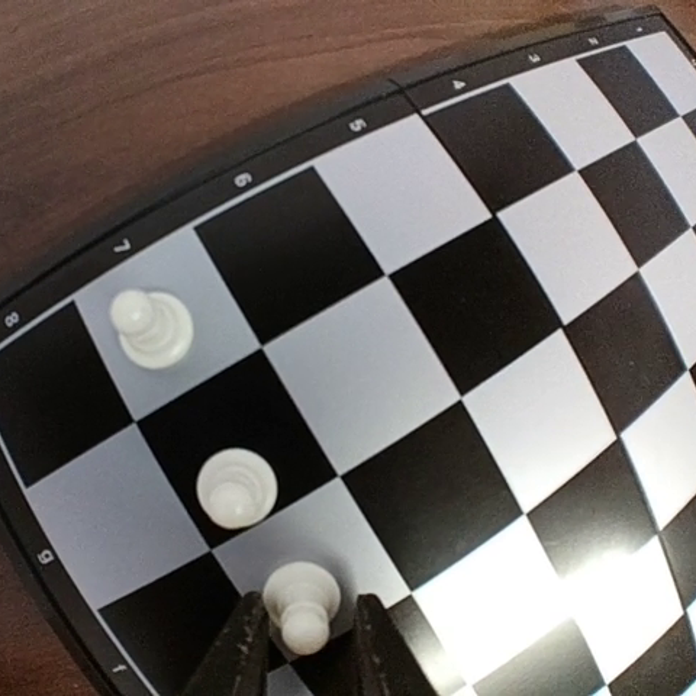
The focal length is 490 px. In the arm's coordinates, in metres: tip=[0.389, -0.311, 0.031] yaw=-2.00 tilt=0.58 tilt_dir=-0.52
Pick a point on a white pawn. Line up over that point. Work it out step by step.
White pawn: pixel (302, 598)
Spot straight below the gripper: (313, 614)
Gap right in the image ~ -0.003 m
Gap up in the image ~ 0.004 m
Image right, in the arm's axes = (cos(yaw), sin(yaw)) = (cos(-2.00), sin(-2.00)) = (-0.416, -0.909)
Image up, in the arm's axes = (-sin(yaw), cos(yaw)) = (0.909, -0.416)
Move = gap right * image right + gap up * image up = -0.003 * (-0.416, -0.909) + 0.004 * (0.909, -0.416) = (0.005, 0.001) m
Target = tip + move = (0.389, -0.311) + (0.005, 0.001) = (0.394, -0.310) m
Distance to move = sqrt(0.005**2 + 0.001**2) = 0.005 m
Lined up to begin with (within 0.02 m)? 0.005 < 0.02, so yes
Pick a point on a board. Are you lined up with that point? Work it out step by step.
Board: pixel (470, 290)
Spot straight below the gripper: (313, 614)
Gap right in the image ~ 0.036 m
Gap up in the image ~ 0.070 m
Image right, in the arm's axes = (cos(yaw), sin(yaw)) = (cos(-2.00), sin(-2.00)) = (-0.416, -0.909)
Image up, in the arm's axes = (-sin(yaw), cos(yaw)) = (0.909, -0.416)
Move = gap right * image right + gap up * image up = 0.036 * (-0.416, -0.909) + 0.070 * (0.909, -0.416) = (0.049, -0.062) m
Target = tip + move = (0.389, -0.311) + (0.049, -0.062) = (0.438, -0.373) m
Distance to move = sqrt(0.049**2 + (-0.062)**2) = 0.079 m
Lined up (within 0.02 m)? 0.079 >= 0.02, so no
